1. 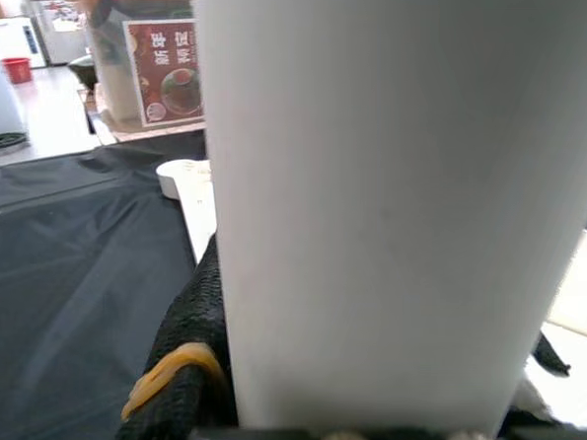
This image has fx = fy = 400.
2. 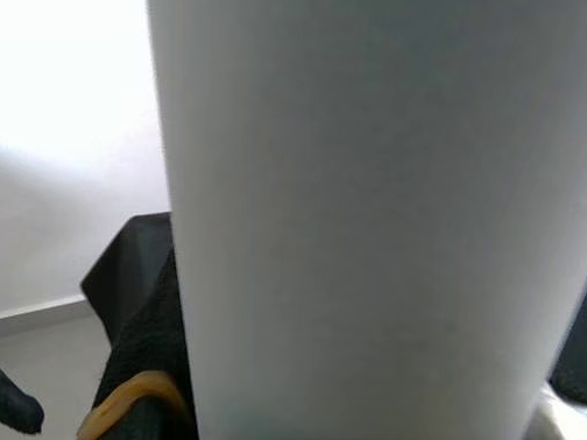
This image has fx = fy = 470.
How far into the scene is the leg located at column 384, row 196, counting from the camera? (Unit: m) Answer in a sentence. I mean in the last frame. The distance from the camera to the leg located at column 384, row 196 is 0.046 metres.
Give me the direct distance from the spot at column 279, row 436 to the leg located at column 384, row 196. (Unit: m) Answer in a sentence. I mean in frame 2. The 3D distance between the spot at column 279, row 436 and the leg located at column 384, row 196 comes to 0.038 metres.
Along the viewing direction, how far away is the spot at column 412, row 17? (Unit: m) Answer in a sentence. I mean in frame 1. The depth at the spot at column 412, row 17 is 0.037 metres.
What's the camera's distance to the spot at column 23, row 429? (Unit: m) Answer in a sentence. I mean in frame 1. The distance from the camera to the spot at column 23, row 429 is 0.257 metres.
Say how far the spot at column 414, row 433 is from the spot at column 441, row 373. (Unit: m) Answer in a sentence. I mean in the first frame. The actual distance between the spot at column 414, row 433 and the spot at column 441, row 373 is close to 0.012 metres.
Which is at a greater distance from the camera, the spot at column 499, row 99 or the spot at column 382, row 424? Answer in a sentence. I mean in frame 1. Given the spot at column 499, row 99 and the spot at column 382, row 424, the farther one from the lens is the spot at column 382, row 424.
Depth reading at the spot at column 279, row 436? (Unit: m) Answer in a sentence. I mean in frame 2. Looking through the camera, the spot at column 279, row 436 is about 0.064 metres away.
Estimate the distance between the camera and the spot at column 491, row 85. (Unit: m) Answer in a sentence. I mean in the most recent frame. The distance between the lens and the spot at column 491, row 85 is 0.042 metres.
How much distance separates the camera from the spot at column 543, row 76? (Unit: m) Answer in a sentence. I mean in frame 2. Measured from the camera, the spot at column 543, row 76 is 0.042 metres away.
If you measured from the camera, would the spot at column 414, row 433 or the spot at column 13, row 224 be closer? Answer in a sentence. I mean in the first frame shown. Between the spot at column 13, row 224 and the spot at column 414, row 433, the nearer to the camera turns out to be the spot at column 414, row 433.
